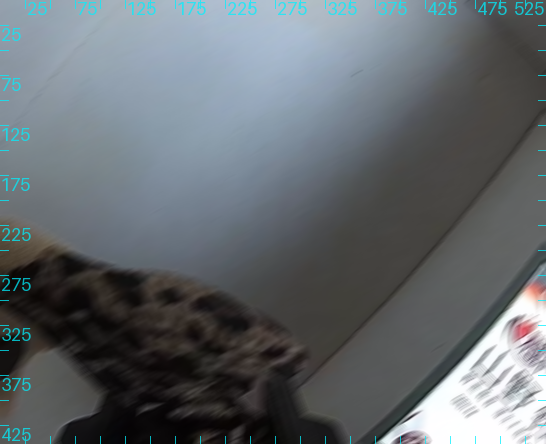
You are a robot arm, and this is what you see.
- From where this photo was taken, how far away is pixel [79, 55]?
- Seen from the camera, pixel [79, 55] lies at a depth of 0.210 m.
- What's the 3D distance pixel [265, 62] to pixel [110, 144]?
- Between pixel [265, 62] and pixel [110, 144], the distance is 0.085 m.
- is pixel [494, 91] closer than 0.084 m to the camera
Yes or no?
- no
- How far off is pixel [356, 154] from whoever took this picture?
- In camera coordinates, pixel [356, 154] has a depth of 0.202 m.
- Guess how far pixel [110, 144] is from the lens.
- The range from the camera to pixel [110, 144] is 0.208 m.
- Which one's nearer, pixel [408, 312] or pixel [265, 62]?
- For pixel [408, 312] versus pixel [265, 62], closer to the camera is pixel [408, 312].
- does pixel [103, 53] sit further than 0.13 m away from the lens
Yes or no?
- yes
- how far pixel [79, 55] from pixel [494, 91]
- The distance separating pixel [79, 55] and pixel [494, 91] is roughly 0.209 m.
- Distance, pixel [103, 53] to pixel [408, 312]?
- The distance separating pixel [103, 53] and pixel [408, 312] is roughly 0.187 m.
